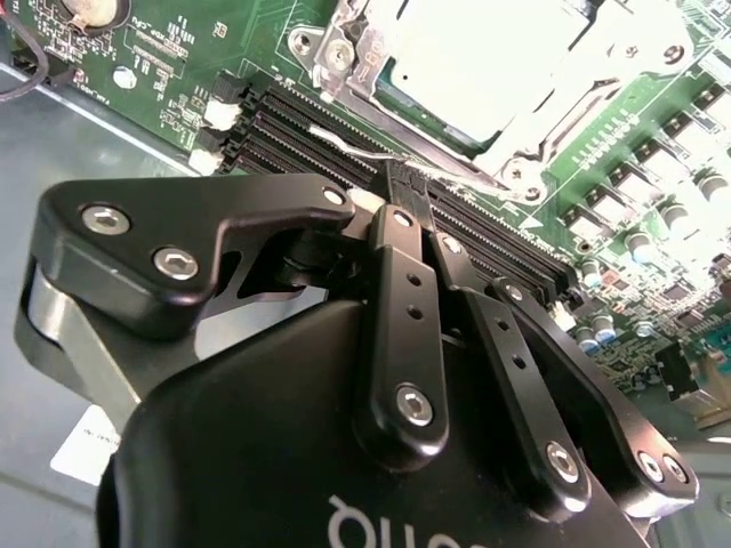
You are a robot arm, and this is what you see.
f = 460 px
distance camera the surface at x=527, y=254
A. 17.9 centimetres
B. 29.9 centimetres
A
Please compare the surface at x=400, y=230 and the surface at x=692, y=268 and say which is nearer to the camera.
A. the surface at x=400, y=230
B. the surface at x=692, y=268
A
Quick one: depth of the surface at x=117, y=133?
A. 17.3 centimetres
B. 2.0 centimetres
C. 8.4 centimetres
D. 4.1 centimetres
A
